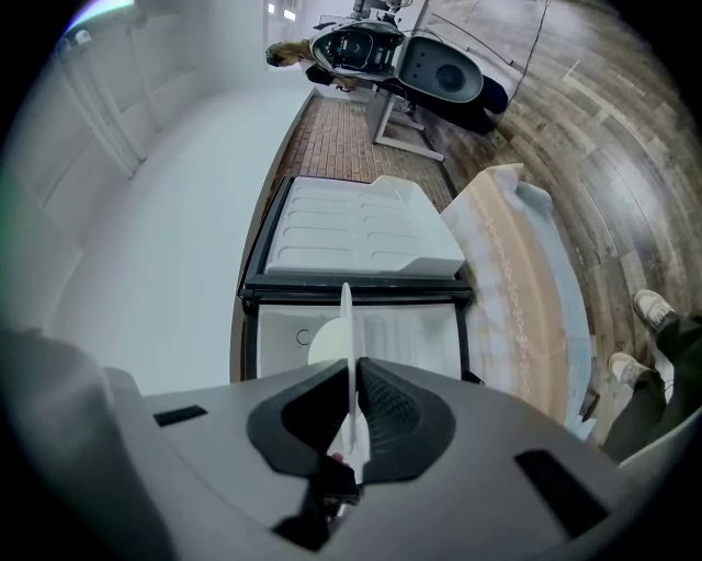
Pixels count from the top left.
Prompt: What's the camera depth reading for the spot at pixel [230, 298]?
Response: Roughly 52.5 cm

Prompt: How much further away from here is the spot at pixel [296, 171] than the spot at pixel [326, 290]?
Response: Roughly 68.2 cm

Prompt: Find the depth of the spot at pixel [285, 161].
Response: Roughly 95.4 cm

